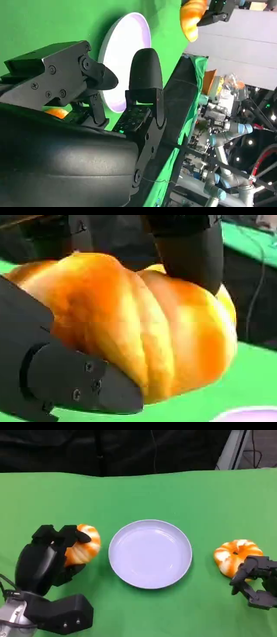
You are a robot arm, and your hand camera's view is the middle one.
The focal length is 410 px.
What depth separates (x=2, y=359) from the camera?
92 mm

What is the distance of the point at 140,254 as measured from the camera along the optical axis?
946 millimetres

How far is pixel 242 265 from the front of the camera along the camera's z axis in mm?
905

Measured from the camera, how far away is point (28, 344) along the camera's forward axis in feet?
0.318

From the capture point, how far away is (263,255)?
2.931ft

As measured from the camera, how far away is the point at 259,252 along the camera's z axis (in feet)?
2.941

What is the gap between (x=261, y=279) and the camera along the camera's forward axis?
0.909 m

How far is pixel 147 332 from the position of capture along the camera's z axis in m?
0.128
